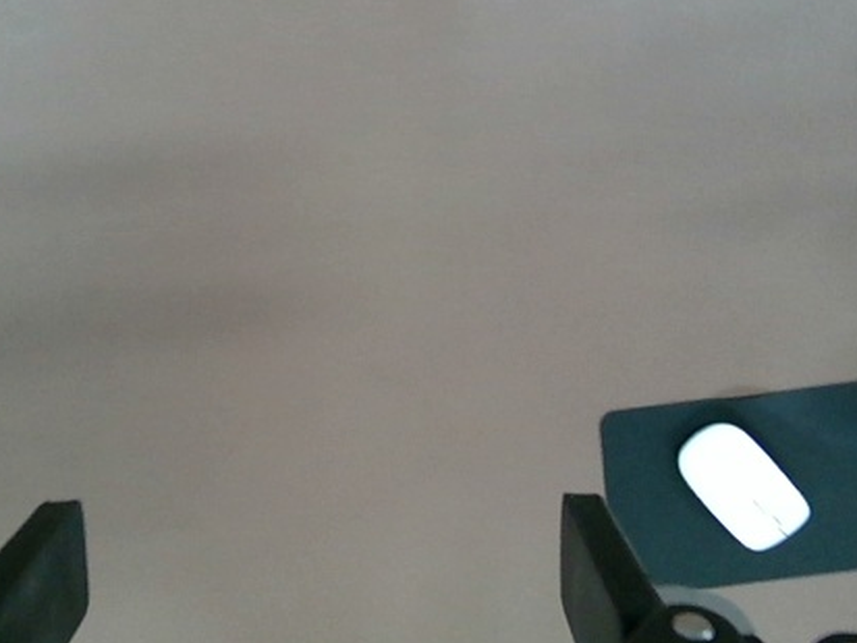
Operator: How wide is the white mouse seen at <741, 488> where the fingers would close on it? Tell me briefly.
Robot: About 5.5 cm across.
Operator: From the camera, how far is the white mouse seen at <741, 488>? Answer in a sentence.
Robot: I'd say 57.4 cm.
